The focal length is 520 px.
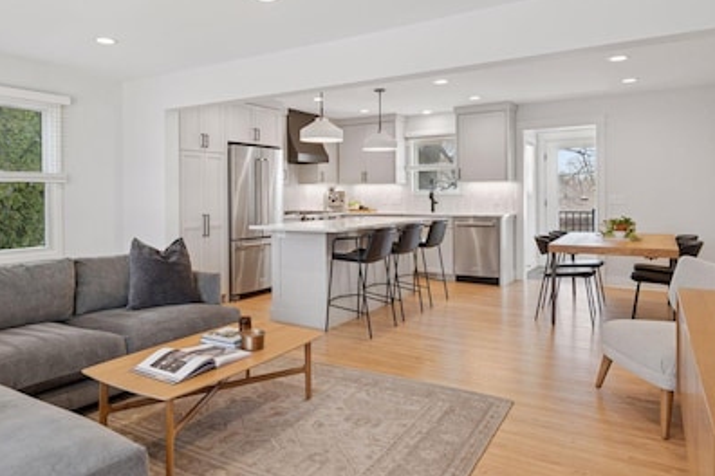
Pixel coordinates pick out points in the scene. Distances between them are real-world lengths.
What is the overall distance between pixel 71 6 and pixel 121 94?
231cm

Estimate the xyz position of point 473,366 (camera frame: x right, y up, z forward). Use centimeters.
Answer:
(82, -91, 383)

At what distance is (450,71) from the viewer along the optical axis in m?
3.66

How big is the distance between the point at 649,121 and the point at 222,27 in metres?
5.43

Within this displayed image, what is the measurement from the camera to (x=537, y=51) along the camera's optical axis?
3.27 metres

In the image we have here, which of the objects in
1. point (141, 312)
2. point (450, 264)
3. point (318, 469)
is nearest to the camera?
point (318, 469)

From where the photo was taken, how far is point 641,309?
18.7 feet

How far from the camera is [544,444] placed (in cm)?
269

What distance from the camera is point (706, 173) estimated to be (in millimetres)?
6344

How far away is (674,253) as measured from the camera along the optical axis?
14.4 feet

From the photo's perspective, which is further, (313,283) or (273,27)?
(313,283)

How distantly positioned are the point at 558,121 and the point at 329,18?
450 cm

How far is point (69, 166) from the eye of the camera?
4946 millimetres

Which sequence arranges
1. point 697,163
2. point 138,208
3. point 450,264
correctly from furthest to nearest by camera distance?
point 450,264
point 697,163
point 138,208

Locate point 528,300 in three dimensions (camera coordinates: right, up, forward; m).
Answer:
(1.96, -0.70, 6.20)

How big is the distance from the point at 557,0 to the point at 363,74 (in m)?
1.42

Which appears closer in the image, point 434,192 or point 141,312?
point 141,312

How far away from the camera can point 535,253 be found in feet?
28.9

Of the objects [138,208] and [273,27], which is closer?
[273,27]

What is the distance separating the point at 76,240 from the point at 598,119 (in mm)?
6373

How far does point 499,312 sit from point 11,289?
171 inches

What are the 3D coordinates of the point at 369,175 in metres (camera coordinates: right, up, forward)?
(0.17, 1.02, 8.35)

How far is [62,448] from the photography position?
162cm
